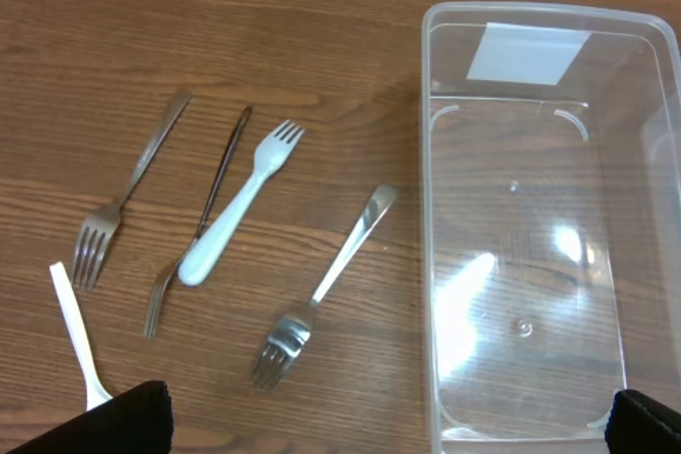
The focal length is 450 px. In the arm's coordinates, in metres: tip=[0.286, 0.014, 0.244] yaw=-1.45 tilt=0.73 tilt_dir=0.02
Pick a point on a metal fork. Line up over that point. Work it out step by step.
Metal fork: pixel (101, 224)
Where the gripper would land: (359, 379)
Error right in the image: about -0.202 m
Error up in the image: about 0.111 m
Image right, in the arm's axes = (cos(yaw), sin(yaw)) = (cos(-1.45), sin(-1.45)) = (0.121, -0.993)
Image up, in the arm's axes = (-sin(yaw), cos(yaw)) = (0.993, 0.121)
Move = error right * image right + error up * image up = -0.202 * (0.121, -0.993) + 0.111 * (0.993, 0.121) = (0.086, 0.214) m
New position = tip + move = (0.286, 0.014) + (0.086, 0.214) = (0.372, 0.228) m
Length of the move = sqrt(0.086^2 + 0.214^2) = 0.231 m
Lined up before moving (within 0.02 m)? 0.231 >= 0.02, so no
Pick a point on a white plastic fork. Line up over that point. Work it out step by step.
White plastic fork: pixel (278, 142)
Where the gripper would land: (359, 379)
Error right in the image: about -0.074 m
Error up in the image: about 0.188 m
Image right, in the arm's axes = (cos(yaw), sin(yaw)) = (cos(-1.45), sin(-1.45)) = (0.121, -0.993)
Image up, in the arm's axes = (-sin(yaw), cos(yaw)) = (0.993, 0.121)
Move = error right * image right + error up * image up = -0.074 * (0.121, -0.993) + 0.188 * (0.993, 0.121) = (0.178, 0.096) m
New position = tip + move = (0.286, 0.014) + (0.178, 0.096) = (0.464, 0.110) m
Length of the move = sqrt(0.178^2 + 0.096^2) = 0.202 m
Lined up before moving (within 0.02 m)? 0.202 >= 0.02, so no
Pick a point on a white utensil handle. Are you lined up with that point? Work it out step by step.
White utensil handle: pixel (202, 257)
Where the gripper would land: (359, 379)
Error right in the image: about -0.124 m
Error up in the image: about 0.089 m
Image right, in the arm's axes = (cos(yaw), sin(yaw)) = (cos(-1.45), sin(-1.45)) = (0.121, -0.993)
Image up, in the arm's axes = (-sin(yaw), cos(yaw)) = (0.993, 0.121)
Move = error right * image right + error up * image up = -0.124 * (0.121, -0.993) + 0.089 * (0.993, 0.121) = (0.073, 0.134) m
New position = tip + move = (0.286, 0.014) + (0.073, 0.134) = (0.359, 0.148) m
Length of the move = sqrt(0.073^2 + 0.134^2) = 0.153 m
Lined up (within 0.02 m)? 0.153 >= 0.02, so no
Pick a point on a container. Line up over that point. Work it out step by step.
Container: pixel (576, 290)
Where the gripper would land: (359, 379)
Error right in the image: about 0.176 m
Error up in the image: about 0.071 m
Image right, in the arm's axes = (cos(yaw), sin(yaw)) = (cos(-1.45), sin(-1.45)) = (0.121, -0.993)
Image up, in the arm's axes = (-sin(yaw), cos(yaw)) = (0.993, 0.121)
Move = error right * image right + error up * image up = 0.176 * (0.121, -0.993) + 0.071 * (0.993, 0.121) = (0.092, -0.166) m
New position = tip + move = (0.286, 0.014) + (0.092, -0.166) = (0.378, -0.152) m
Length of the move = sqrt(0.092^2 + (-0.166)^2) = 0.190 m
Lined up before moving (within 0.02 m)? 0.190 >= 0.02, so no
